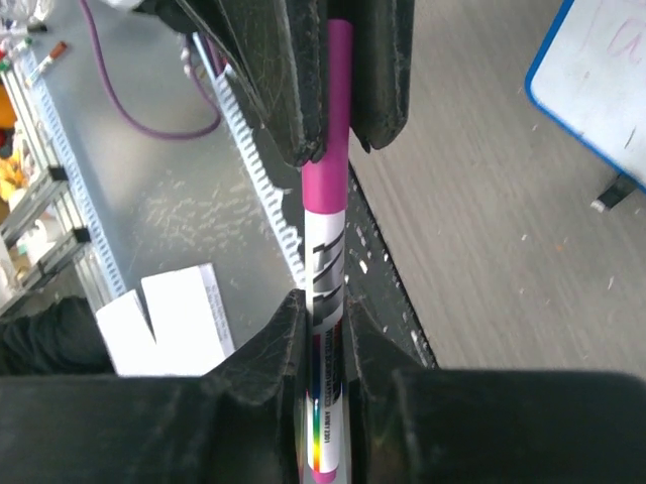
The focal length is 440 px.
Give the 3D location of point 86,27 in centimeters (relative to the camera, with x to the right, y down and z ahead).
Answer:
(-36.3, -32.9, 67.8)

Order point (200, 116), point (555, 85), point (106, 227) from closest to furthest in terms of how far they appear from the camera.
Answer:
point (555, 85)
point (200, 116)
point (106, 227)

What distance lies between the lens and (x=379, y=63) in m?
0.09

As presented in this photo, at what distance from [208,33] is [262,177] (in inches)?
17.15

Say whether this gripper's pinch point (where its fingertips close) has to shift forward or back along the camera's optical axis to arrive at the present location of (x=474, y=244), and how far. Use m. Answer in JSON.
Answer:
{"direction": "forward", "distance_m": 0.261}

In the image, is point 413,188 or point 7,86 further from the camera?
point 7,86

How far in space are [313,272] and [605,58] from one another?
271 mm

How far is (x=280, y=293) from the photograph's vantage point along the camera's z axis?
21.55 inches

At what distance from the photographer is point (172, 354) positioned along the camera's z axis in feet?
2.19

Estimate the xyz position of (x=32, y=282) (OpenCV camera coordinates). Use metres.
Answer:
(-0.553, 0.078, 0.841)

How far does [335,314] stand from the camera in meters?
0.12

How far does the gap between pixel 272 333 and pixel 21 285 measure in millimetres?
947

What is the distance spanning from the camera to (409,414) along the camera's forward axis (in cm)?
3.7

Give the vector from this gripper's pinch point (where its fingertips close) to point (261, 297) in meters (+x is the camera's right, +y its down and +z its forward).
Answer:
(-0.079, 0.052, 0.415)

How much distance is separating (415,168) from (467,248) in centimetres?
9.3

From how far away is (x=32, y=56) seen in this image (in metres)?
0.76

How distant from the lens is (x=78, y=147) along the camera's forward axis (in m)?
0.74

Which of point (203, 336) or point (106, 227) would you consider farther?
point (106, 227)

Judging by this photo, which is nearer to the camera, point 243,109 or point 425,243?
point 425,243

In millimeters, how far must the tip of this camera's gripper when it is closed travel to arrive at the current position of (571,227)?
301

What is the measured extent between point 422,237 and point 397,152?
0.291 ft

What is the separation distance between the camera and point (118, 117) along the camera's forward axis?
0.67 m

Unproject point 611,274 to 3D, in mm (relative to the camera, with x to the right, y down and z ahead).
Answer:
(239, 27, 352)

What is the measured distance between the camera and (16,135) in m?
2.46

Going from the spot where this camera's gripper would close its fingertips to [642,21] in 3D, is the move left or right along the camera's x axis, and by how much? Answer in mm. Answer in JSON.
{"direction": "right", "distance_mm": 178}

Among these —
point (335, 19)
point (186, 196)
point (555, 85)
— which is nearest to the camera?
point (335, 19)

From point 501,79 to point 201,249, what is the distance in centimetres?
42.9
